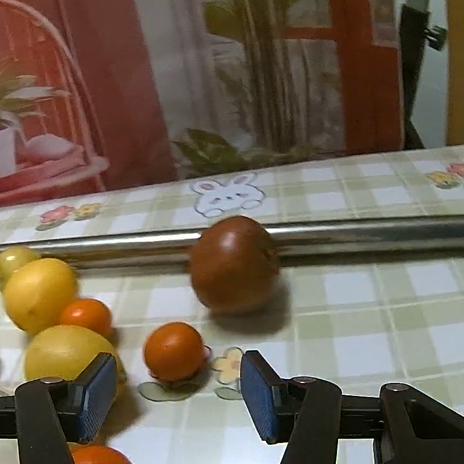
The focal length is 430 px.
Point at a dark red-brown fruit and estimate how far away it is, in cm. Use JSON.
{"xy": [235, 271], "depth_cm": 25.8}
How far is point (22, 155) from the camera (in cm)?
68.6
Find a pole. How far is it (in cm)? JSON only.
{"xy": [425, 231], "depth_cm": 28.0}
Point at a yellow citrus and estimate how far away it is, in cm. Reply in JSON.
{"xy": [68, 356], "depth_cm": 22.6}
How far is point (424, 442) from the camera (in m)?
0.063
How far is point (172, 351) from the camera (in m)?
0.243
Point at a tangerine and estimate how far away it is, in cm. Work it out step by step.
Pixel: (174, 351)
Edges: (146, 367), (202, 339)
Size in pixels = sqrt((202 - 146)**2 + (367 - 339)**2) = 63 px
True size ~ 3.7 cm
Depth = focal length * true size / size in pixels = 430 * 3.7 / 63 = 25.3 cm
